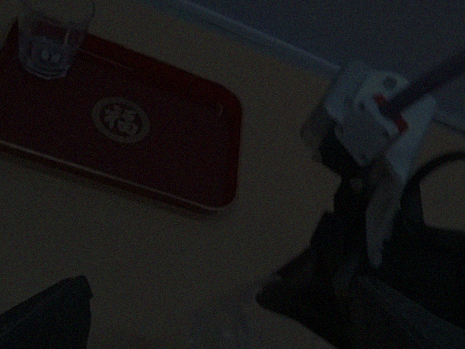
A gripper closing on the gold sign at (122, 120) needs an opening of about 5 cm.
